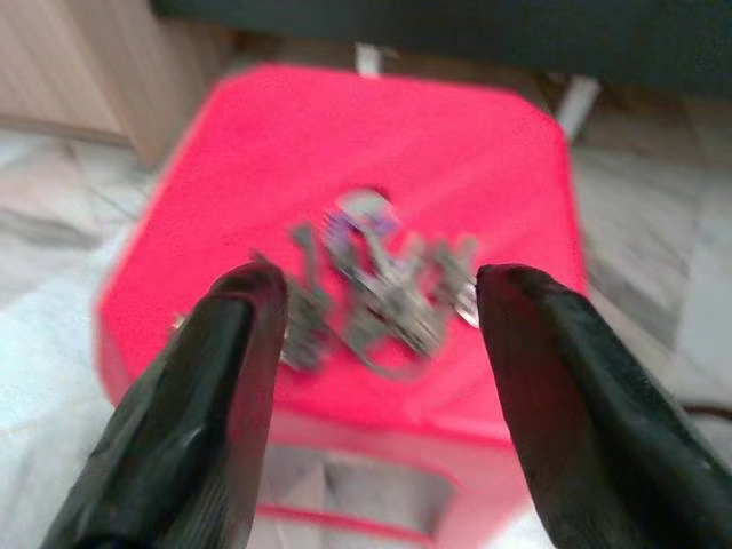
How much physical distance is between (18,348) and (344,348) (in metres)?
0.704

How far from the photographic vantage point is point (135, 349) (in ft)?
0.764

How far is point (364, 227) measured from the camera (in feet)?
0.886

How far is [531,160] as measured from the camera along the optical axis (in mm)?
317

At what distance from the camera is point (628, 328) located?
763 mm

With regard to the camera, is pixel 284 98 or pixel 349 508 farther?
pixel 349 508

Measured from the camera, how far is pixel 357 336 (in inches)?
8.95

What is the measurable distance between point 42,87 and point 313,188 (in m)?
0.722

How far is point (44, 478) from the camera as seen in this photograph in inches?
23.51

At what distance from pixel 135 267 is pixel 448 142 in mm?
217

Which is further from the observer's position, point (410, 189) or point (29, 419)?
point (29, 419)

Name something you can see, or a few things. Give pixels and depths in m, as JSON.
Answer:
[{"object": "keys", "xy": [387, 300], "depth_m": 0.235}]

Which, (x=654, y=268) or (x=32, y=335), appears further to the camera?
(x=654, y=268)

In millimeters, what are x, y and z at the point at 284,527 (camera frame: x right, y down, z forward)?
(-99, 316, 572)

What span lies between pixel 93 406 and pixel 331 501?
0.361 metres

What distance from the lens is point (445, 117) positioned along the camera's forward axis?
0.339 m

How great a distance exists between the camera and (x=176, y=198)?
28.7 centimetres

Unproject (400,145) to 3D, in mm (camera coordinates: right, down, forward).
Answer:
(25, -87, 318)
